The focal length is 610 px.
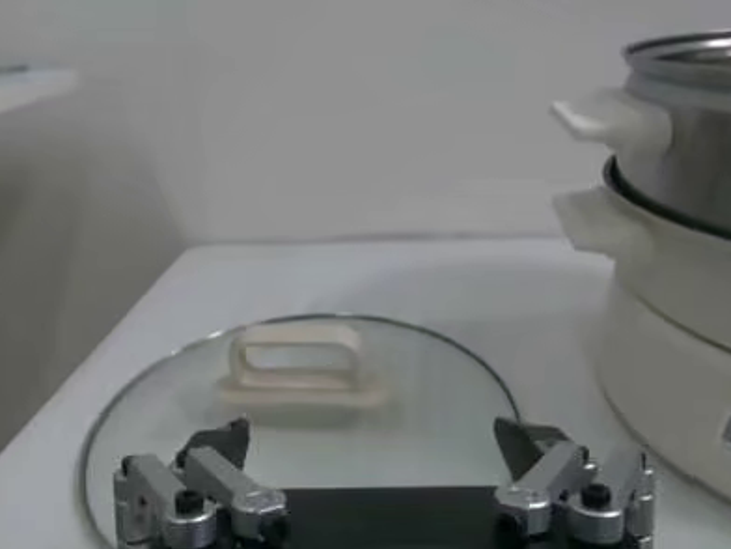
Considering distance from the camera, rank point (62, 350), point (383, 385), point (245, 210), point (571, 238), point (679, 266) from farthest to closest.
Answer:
point (62, 350), point (245, 210), point (383, 385), point (571, 238), point (679, 266)

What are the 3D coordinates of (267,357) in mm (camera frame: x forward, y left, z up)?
(400, 65, -54)

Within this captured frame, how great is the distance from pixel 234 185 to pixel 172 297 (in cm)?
16.7

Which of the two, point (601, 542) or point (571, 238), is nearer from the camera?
point (601, 542)

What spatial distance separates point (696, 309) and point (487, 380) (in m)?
0.161

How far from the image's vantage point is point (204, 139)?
0.679 m

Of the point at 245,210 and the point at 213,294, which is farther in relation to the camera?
the point at 245,210

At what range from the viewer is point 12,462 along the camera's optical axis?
381 mm

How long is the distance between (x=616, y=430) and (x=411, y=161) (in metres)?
0.375

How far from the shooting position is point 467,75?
0.634 metres

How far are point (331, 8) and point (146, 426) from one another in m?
0.440

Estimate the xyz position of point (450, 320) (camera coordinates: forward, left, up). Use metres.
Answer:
(0.528, -0.072, -0.039)

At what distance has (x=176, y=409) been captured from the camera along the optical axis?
1.376ft

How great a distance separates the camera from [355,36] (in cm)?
62.6

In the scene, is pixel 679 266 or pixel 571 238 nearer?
pixel 679 266

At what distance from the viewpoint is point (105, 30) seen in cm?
64.1

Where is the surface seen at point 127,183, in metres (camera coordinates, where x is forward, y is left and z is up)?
(0.705, 0.278, 0.105)

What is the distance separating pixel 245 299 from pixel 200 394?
15.8cm

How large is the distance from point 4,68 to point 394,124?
430 millimetres

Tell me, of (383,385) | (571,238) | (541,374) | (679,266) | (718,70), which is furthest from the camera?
(541,374)

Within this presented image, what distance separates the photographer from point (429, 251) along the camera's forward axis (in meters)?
0.665

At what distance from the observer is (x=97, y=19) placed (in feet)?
2.090

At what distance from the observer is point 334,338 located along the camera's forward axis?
0.376m
